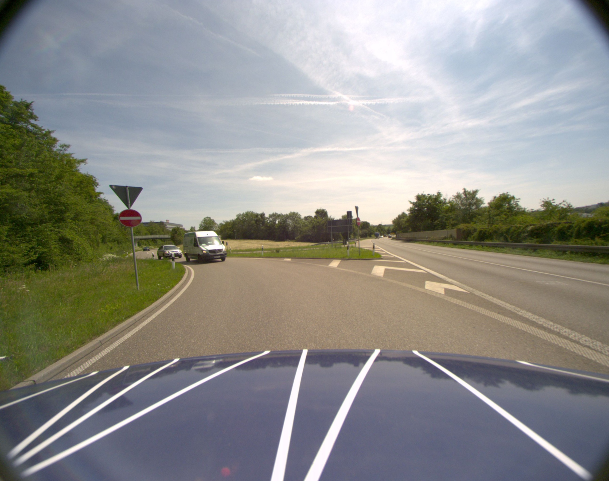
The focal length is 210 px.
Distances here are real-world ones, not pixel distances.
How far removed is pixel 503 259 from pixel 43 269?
30648 mm

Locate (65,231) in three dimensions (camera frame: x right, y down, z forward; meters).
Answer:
(-19.75, -0.92, 17.61)

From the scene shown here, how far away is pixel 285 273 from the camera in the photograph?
1042cm

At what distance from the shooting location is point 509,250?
15896 mm

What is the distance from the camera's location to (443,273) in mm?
8799

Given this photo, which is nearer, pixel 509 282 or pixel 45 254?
pixel 509 282

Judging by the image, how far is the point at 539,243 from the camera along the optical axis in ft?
46.6

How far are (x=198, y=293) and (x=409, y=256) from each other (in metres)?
14.5

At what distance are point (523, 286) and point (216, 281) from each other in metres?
10.8

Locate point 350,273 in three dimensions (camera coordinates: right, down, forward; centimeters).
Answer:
(200, 137, 954)

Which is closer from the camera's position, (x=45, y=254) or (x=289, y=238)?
(x=45, y=254)

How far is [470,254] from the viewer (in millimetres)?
17001

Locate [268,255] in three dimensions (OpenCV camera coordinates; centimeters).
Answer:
(-336, 111, 1919)

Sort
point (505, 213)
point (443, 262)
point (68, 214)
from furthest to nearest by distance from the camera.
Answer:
point (505, 213)
point (68, 214)
point (443, 262)

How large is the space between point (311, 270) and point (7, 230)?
15895 mm

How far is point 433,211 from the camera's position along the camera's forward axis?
143 feet

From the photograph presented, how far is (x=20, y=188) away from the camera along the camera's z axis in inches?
508

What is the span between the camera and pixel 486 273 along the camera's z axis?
28.0 feet

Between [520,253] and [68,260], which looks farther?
[68,260]

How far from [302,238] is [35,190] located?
51.9 m

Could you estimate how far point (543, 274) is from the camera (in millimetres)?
8119

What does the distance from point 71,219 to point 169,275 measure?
15940 millimetres

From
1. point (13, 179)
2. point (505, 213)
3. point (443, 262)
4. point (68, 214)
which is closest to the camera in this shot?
point (443, 262)
